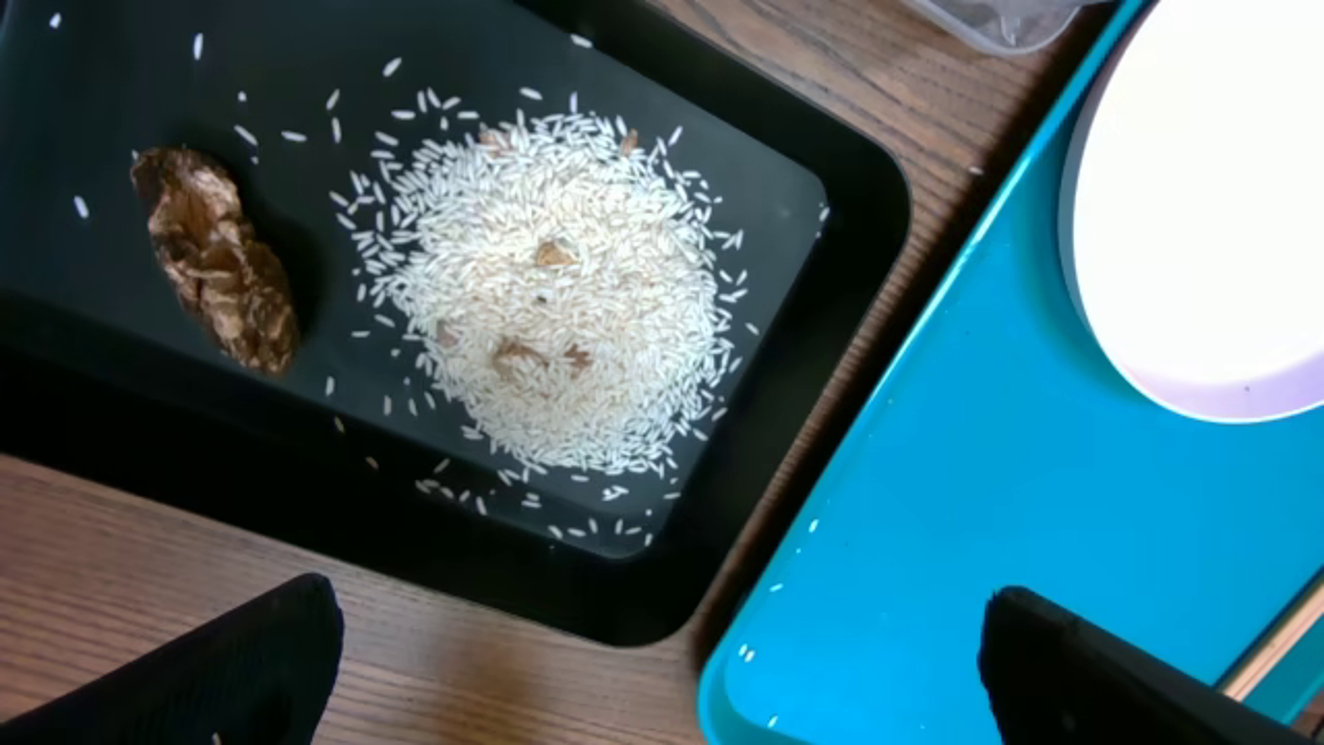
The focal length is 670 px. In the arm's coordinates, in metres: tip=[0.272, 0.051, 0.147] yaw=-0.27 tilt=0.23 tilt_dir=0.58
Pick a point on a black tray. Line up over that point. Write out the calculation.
Black tray: pixel (131, 406)
Going straight down, the gripper lands at: (597, 358)
Error right in the image ≈ -0.152 m
Error up in the image ≈ -0.012 m
Image right, in the arm's axes = (cos(yaw), sin(yaw)) = (cos(-0.27), sin(-0.27)) = (0.964, -0.267)
Image up, in the arm's axes = (-sin(yaw), cos(yaw)) = (0.267, 0.964)
Move = error right × image right + error up × image up = -0.152 × (0.964, -0.267) + (-0.012) × (0.267, 0.964) = (-0.150, 0.029) m
Goal = tip + move = (0.272, 0.051) + (-0.150, 0.029) = (0.122, 0.080) m
Distance to move = √((-0.150)² + 0.029²) = 0.153 m
Lined up to begin with (within 0.02 m)? 0.153 ≥ 0.02, so no
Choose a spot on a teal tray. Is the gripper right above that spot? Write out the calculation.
Teal tray: pixel (1014, 477)
Going straight down, the gripper lands at: (597, 358)
Error right in the image ≈ 0.175 m
Error up in the image ≈ -0.060 m
Image right, in the arm's axes = (cos(yaw), sin(yaw)) = (cos(-0.27), sin(-0.27)) = (0.964, -0.267)
Image up, in the arm's axes = (-sin(yaw), cos(yaw)) = (0.267, 0.964)
Move = error right × image right + error up × image up = 0.175 × (0.964, -0.267) + (-0.060) × (0.267, 0.964) = (0.153, -0.105) m
Goal = tip + move = (0.272, 0.051) + (0.153, -0.105) = (0.425, -0.054) m
Distance to move = √(0.153² + (-0.105)²) = 0.186 m
Lined up (within 0.02 m)? 0.186 ≥ 0.02, so no
